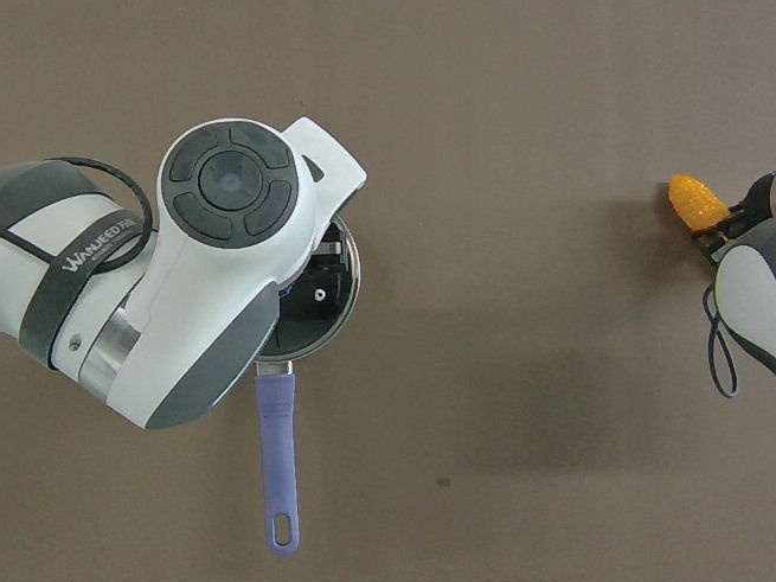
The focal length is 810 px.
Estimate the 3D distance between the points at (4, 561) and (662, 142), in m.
0.832
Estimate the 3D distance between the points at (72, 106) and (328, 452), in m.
0.469
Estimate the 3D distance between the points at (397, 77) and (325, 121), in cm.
9.7
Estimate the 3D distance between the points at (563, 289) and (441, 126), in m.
0.223
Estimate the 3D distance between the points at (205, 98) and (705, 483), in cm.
67.5
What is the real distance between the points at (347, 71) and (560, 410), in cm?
43.7
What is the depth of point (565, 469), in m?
0.854
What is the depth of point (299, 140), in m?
0.567
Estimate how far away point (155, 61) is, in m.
0.912
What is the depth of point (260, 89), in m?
0.903
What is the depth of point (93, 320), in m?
0.433
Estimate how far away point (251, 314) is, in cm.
44.9
